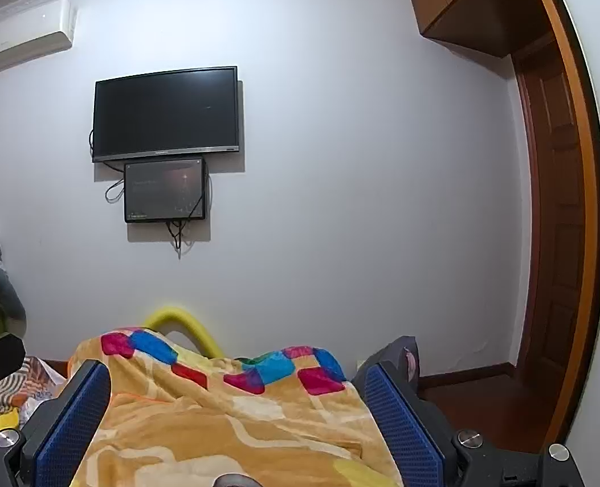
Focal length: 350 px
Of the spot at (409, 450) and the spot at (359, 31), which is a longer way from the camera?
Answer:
spot at (359, 31)
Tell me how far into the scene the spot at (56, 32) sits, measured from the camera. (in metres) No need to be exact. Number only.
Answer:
1.3
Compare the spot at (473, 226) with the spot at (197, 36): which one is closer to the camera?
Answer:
spot at (197, 36)
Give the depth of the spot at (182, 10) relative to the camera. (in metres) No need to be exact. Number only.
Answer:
1.5
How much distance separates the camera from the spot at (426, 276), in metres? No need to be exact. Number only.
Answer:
1.8
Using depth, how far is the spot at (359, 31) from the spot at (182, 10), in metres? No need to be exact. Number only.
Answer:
1.0
